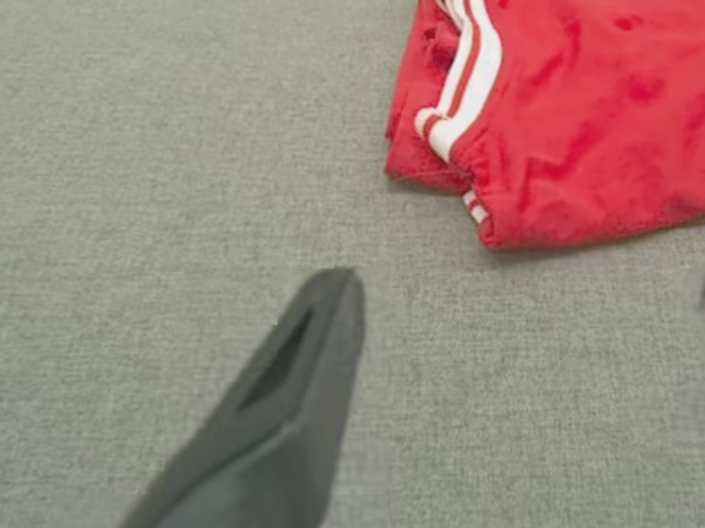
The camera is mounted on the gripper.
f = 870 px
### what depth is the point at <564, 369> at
22.8 centimetres.

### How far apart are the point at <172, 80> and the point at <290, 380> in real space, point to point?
28.2 centimetres.

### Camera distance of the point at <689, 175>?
25.9 centimetres.

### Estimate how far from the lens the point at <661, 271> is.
24.9 centimetres.

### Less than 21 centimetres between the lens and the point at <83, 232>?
No.

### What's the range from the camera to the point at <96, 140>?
31.8 centimetres.

